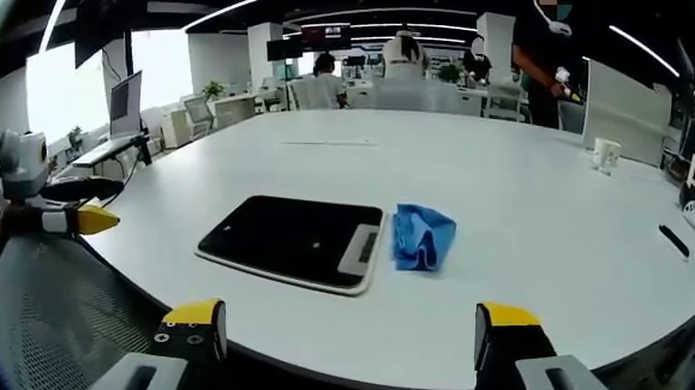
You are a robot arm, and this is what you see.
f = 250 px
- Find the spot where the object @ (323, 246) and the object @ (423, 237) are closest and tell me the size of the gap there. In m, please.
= 0.016
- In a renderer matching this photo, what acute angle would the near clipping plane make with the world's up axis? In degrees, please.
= 28
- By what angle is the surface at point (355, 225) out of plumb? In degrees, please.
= 89
